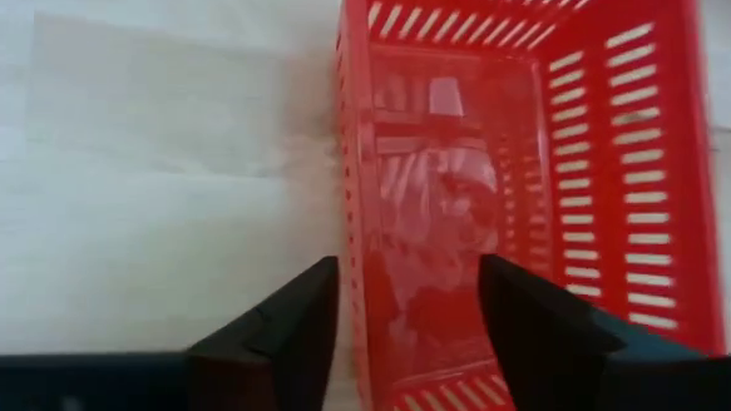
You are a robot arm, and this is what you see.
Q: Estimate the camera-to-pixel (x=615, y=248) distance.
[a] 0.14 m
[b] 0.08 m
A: [a]
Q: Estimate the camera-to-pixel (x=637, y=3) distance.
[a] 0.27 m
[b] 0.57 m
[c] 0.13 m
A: [c]
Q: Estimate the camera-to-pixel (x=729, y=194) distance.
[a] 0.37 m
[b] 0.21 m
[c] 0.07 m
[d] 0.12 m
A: [b]
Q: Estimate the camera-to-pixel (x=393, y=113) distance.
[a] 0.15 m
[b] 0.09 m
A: [a]
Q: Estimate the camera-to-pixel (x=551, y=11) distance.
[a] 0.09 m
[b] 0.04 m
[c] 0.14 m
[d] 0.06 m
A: [c]
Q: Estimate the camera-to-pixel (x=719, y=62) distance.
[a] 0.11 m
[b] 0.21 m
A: [b]
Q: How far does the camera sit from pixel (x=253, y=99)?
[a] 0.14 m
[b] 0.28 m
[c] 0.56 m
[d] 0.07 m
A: [a]
